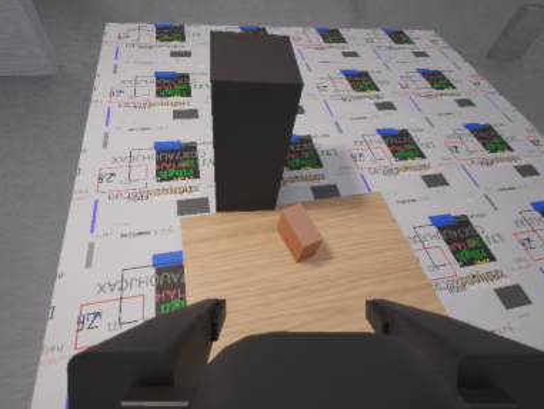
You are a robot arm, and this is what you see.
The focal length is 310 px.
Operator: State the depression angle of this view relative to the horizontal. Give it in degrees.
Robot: Roughly 54 deg.
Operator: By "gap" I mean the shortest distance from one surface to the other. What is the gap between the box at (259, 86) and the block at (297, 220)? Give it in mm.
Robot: Roughly 32 mm.
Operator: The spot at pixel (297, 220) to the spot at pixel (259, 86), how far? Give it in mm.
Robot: Roughly 202 mm.
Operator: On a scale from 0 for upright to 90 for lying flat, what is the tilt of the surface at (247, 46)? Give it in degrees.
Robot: Roughly 90 deg.
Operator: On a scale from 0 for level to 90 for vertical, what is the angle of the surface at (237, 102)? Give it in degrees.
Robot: Roughly 90 deg.
